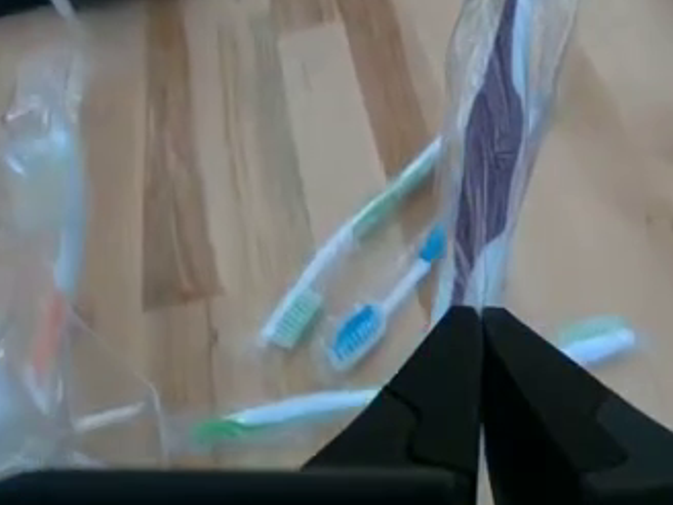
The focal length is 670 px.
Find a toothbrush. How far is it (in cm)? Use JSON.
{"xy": [298, 308], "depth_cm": 30.7}
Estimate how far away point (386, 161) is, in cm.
35.4
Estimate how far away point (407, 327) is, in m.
0.296
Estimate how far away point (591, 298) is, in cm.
29.4
